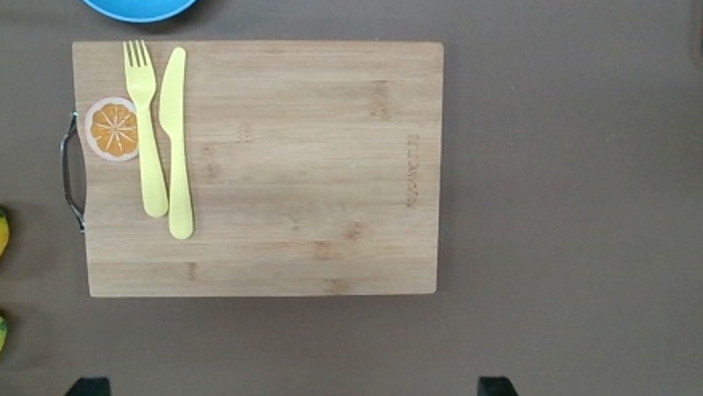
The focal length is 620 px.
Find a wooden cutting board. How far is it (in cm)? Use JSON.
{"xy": [314, 137], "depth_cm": 56.2}
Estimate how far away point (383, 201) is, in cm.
57.6
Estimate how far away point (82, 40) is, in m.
0.549
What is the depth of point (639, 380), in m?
0.631
